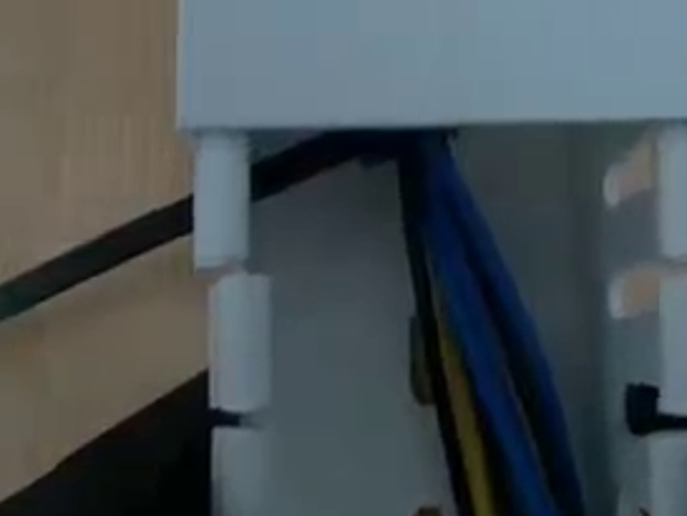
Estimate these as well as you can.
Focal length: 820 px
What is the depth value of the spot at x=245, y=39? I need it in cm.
I'd say 7.5 cm.
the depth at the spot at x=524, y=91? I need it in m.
It's 0.074 m away.
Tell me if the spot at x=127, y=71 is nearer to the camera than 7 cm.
No
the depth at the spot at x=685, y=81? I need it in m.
Its depth is about 0.074 m.
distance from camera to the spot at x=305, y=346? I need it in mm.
That's 111 mm.
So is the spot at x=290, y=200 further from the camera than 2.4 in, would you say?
Yes
